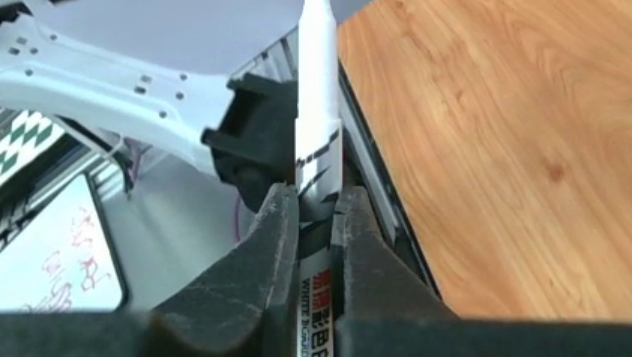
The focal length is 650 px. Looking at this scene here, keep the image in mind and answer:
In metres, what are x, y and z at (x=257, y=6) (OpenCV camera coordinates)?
(-0.069, -0.205, 0.755)

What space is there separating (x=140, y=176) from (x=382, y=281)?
0.764m

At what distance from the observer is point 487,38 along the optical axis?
57.5cm

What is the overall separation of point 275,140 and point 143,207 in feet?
1.219

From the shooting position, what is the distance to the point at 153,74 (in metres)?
0.480

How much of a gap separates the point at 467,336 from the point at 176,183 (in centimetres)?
74.4

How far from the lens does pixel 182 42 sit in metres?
0.762

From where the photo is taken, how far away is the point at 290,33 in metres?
0.784

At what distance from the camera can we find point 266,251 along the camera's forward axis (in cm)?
10.6

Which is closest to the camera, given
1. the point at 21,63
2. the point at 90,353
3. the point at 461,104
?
the point at 90,353

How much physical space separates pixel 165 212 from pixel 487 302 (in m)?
0.417

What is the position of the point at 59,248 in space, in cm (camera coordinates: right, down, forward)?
(-31.4, 8.4, 82.2)

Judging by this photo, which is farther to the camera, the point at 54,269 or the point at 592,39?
the point at 54,269

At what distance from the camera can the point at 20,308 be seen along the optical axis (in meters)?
0.795

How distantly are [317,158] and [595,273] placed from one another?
33.0 centimetres

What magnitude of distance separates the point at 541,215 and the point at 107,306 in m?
0.457

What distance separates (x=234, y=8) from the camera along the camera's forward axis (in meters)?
0.750

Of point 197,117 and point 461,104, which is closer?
point 197,117

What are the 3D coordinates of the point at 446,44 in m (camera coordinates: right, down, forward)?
(0.125, -0.129, 0.603)

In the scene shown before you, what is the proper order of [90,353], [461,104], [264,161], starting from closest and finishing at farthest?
[90,353]
[264,161]
[461,104]

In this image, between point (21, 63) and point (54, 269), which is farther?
point (54, 269)

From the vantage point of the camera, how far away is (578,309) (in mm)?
397

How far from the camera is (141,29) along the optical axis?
73.9cm
